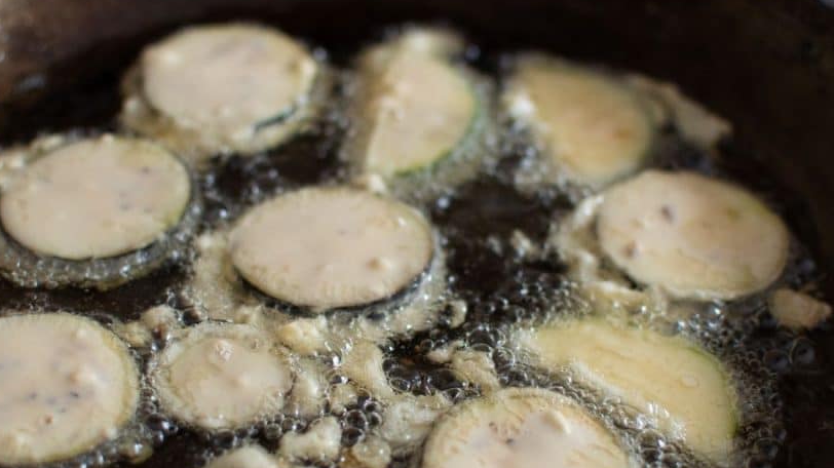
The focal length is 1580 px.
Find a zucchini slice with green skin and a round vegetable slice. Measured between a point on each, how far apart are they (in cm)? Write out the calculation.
Zucchini slice with green skin: at (80, 209), depth ≈ 41.2 cm
Round vegetable slice: at (647, 378), depth ≈ 38.7 cm
Difference across the image ≈ 15.0 cm
Depth difference = 41.2 − 38.7 = 2.5 cm
Total distance = √(difference across the image² + depth difference²) = √(15.0² + 2.5²) = 15.2 cm
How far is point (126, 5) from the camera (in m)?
0.470
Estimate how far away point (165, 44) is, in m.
0.464
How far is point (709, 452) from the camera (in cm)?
37.6
